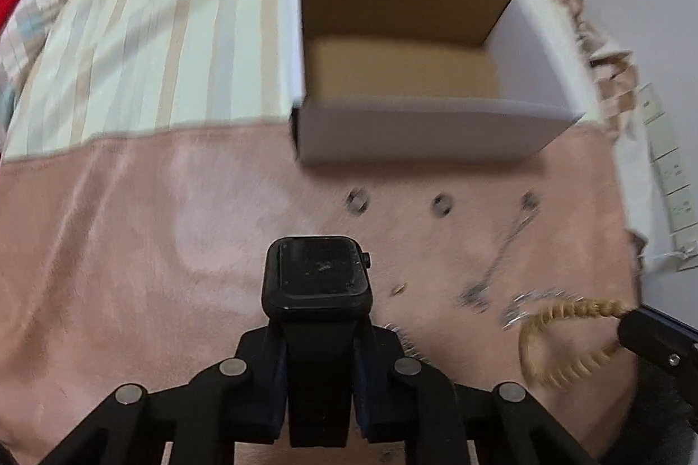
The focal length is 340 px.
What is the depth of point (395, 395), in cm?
7.2
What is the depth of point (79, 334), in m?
0.177
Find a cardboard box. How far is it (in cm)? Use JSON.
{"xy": [412, 67], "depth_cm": 24.9}
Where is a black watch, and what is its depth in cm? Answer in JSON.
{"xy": [315, 277], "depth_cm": 10.3}
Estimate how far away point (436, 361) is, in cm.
19.0
